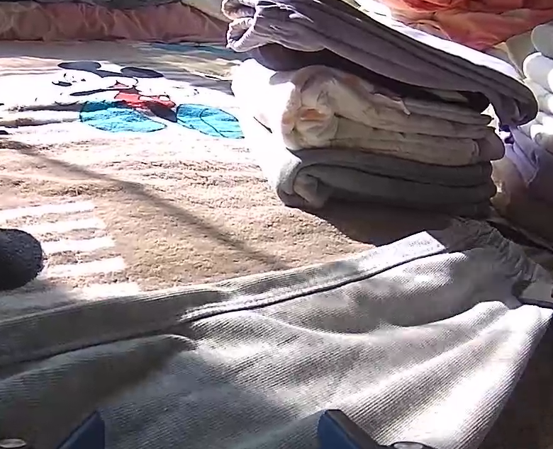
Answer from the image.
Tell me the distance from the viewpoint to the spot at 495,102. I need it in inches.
17.7 inches.

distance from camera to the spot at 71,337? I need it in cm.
20.1 centimetres.

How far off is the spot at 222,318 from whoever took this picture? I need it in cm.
24.9 centimetres.

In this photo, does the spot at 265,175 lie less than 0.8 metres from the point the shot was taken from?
Yes.

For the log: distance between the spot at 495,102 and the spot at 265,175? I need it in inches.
8.8 inches.

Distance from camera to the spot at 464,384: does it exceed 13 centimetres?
Yes.

